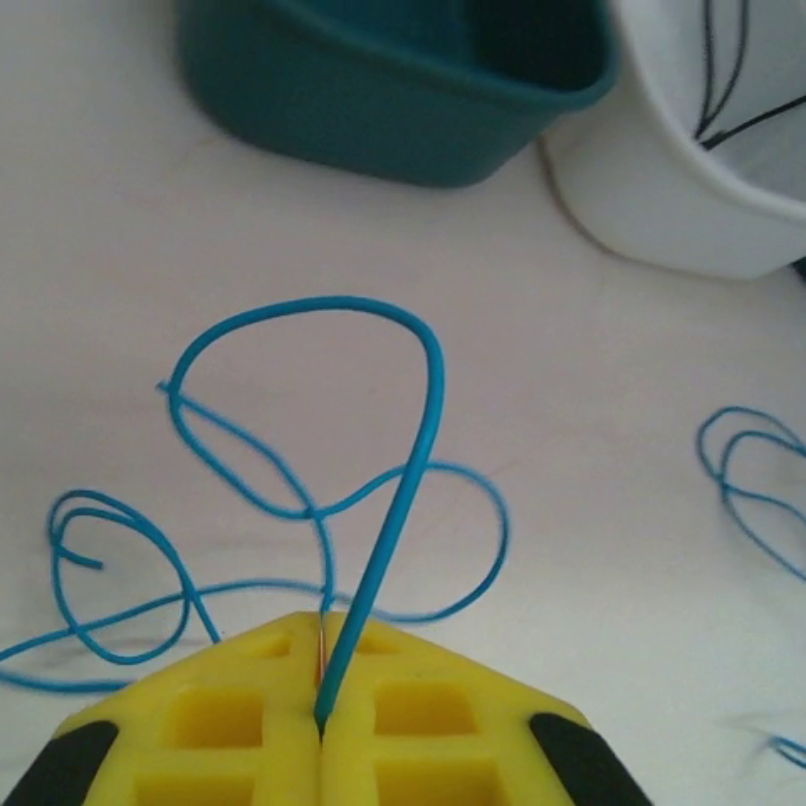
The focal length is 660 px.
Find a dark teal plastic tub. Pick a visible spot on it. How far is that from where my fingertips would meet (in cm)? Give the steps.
Where the fingertips would meet: pixel (324, 647), depth ≈ 9.4 cm
Dark teal plastic tub: pixel (407, 91), depth ≈ 20.8 cm
Forward = object depth - fingertip depth = 20.8 - 9.4 = 11.4 cm
Right of the fingertips ≈ 2.8 cm
Down from the fingertips ≈ -13.3 cm
Total distance = √(forward² + right² + down²) = √(11.4² + 2.8² + (-13.3)²) = 17.7 cm
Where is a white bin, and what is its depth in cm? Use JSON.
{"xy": [739, 209], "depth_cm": 25.5}
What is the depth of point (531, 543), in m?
0.224
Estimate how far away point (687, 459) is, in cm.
27.2
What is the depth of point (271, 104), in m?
0.217
